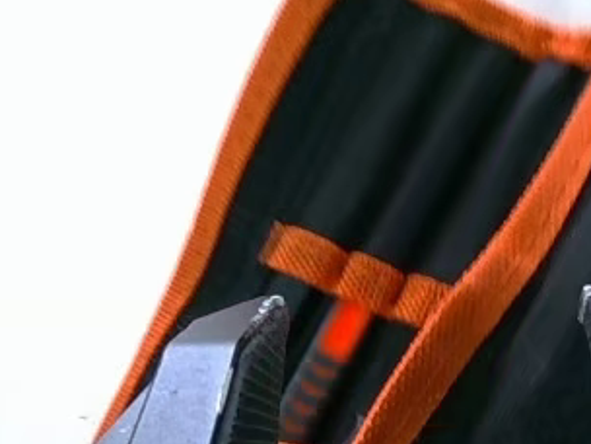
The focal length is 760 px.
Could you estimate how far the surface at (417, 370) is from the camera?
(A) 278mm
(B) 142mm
(B) 142mm
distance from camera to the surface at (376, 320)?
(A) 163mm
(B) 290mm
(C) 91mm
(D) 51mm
(A) 163mm
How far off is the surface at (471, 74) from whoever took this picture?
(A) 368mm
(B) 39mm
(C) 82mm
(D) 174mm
(D) 174mm
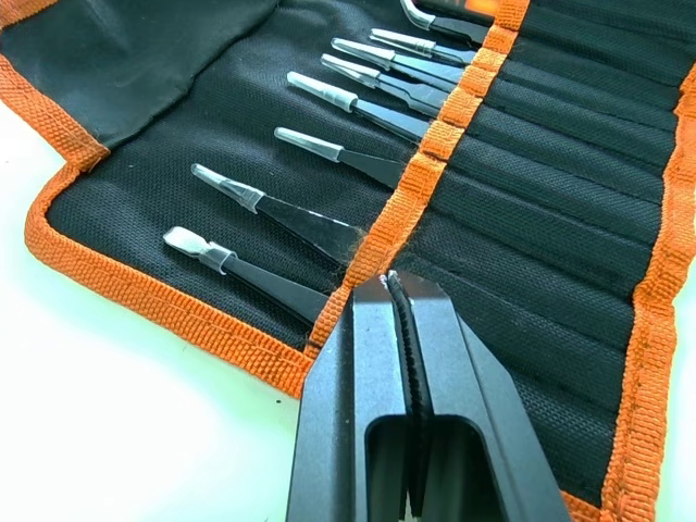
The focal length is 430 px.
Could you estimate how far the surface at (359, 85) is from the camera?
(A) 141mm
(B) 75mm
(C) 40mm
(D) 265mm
(A) 141mm
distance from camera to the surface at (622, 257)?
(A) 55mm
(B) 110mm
(B) 110mm
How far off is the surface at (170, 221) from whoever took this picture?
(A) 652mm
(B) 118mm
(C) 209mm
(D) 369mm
(B) 118mm
